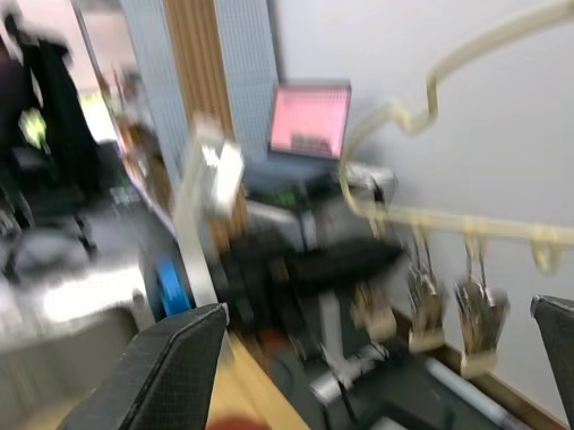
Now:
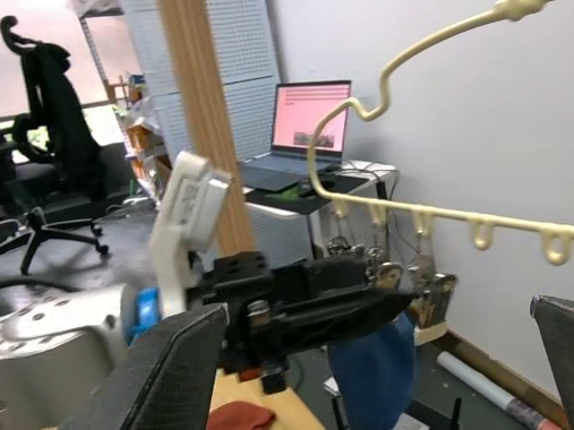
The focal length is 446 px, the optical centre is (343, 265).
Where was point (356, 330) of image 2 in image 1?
moved
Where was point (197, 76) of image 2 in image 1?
[200, 72]
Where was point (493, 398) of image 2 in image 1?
[485, 411]
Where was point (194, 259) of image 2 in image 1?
moved
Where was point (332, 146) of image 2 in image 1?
[330, 151]
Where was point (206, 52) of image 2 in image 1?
[210, 48]
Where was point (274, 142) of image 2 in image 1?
[271, 144]
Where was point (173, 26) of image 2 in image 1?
[177, 20]
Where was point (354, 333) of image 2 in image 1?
moved
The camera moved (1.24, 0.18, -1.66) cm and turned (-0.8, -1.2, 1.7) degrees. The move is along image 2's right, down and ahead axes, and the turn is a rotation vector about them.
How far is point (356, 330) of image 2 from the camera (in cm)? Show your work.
Same point in image 1: it moved, so can't triangulate
Estimated depth ≈ 21.1 cm
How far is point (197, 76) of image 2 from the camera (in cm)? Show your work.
Same point in image 1: (200, 72)
Lens distortion: small
With the camera's turn undone = (200, 72) rotated by (0.8, 1.2, -1.7) degrees = (204, 70)
Shift in x = 204 - 197 = 7 px, too small to triangulate
Estimated depth ≈ 45.7 cm
